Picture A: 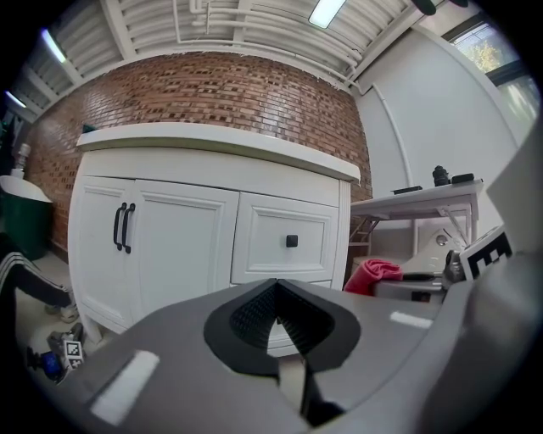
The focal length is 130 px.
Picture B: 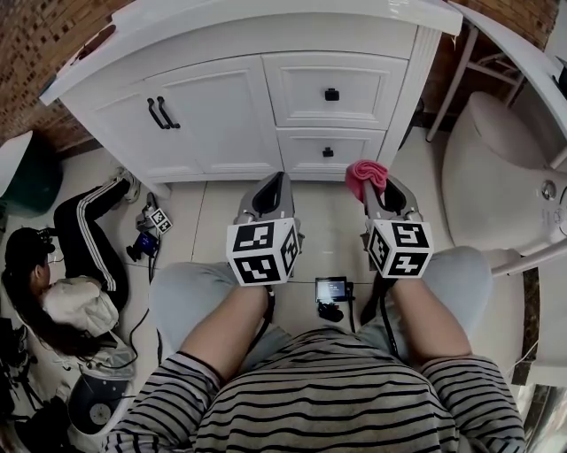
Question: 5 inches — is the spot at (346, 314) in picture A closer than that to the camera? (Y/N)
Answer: Y

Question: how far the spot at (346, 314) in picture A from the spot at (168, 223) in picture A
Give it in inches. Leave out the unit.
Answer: 13.8

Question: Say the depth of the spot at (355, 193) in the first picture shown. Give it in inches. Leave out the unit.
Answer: 39.5

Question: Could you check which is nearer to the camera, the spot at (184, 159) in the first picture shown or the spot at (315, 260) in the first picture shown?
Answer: spot at (184, 159) in the first picture shown

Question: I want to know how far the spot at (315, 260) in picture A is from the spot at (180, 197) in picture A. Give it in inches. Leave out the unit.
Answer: 15.2

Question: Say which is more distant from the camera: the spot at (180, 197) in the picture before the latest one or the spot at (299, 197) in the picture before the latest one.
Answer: spot at (299, 197) in the picture before the latest one

